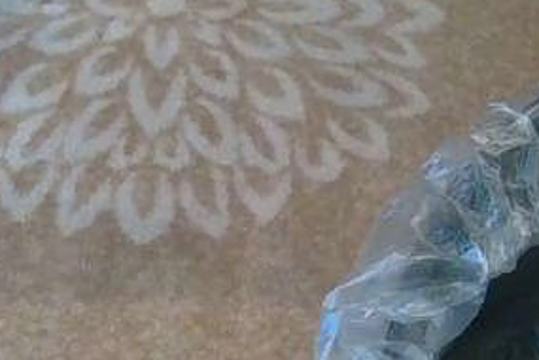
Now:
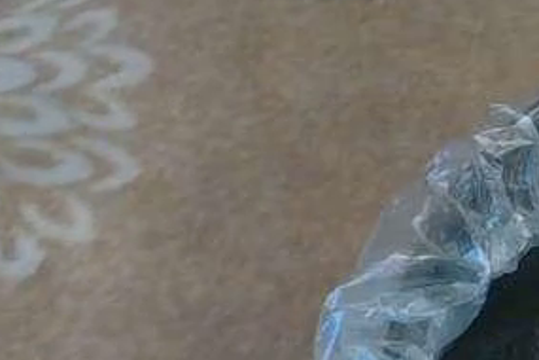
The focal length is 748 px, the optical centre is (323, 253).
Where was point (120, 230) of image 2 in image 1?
[410, 154]
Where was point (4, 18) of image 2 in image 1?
out of view
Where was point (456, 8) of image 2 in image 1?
out of view
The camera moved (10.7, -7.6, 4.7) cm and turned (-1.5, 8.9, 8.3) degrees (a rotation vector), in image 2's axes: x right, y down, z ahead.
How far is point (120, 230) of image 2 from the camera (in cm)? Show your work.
In image 1: (410, 154)
Lens distortion: small
Corrected for the turn = (410, 154) rotated by (1.5, -8.9, -8.3) degrees = (277, 131)
Parallax in x = 277 - 120 = 157 px
Pixels from centre = 277 - 323 = -46 px
Depth = (focal length * move right - pixels from centre * move ahead) / parallax = (748 * 10.7 - (-46) * 4.7) / 157 = (8003.6 - (-216.2)) / 157 = 8219.8 / 157 = 52.4 cm
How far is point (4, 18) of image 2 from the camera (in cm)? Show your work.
In image 1: out of view, so can't triangulate
Depth by eye: about 58.7 cm
